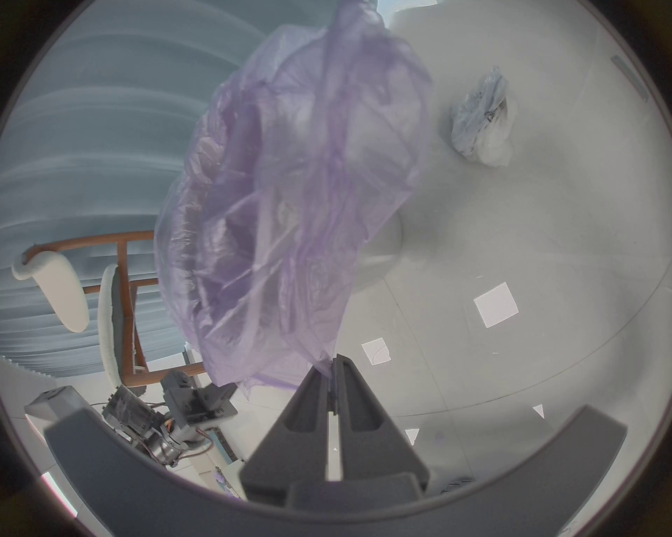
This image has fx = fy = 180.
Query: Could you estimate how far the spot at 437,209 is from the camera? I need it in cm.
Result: Approximately 22.1 centimeters.
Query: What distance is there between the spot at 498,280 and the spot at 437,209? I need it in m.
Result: They're about 0.124 meters apart.
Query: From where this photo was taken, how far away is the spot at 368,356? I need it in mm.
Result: The depth is 311 millimeters.
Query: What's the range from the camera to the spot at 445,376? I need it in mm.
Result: Close to 226 millimeters.
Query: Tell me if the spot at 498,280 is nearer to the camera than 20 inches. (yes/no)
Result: Yes
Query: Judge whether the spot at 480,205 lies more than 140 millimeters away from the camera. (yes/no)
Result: Yes
